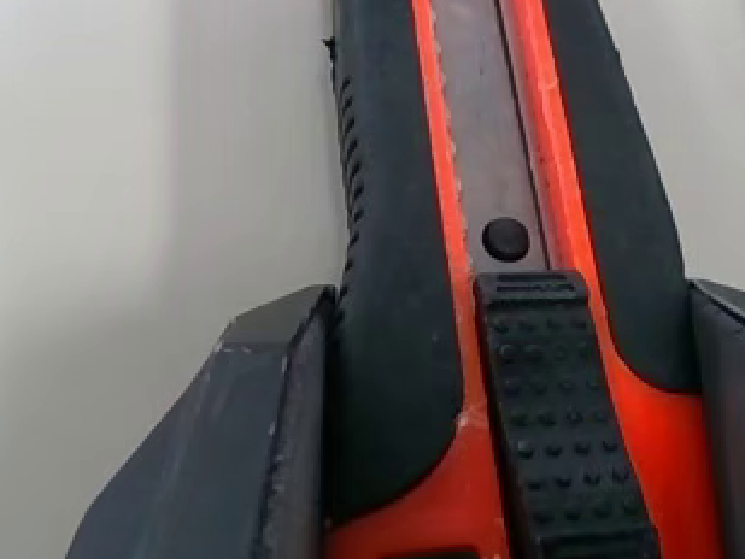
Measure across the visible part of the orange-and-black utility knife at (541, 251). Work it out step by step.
Real size ≈ 3.4 cm
Opposite edges: (348, 251), (678, 251)
Size in pixels = 678 − 348 = 330 px
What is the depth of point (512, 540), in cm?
8.4
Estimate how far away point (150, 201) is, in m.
0.114
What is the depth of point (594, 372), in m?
0.090
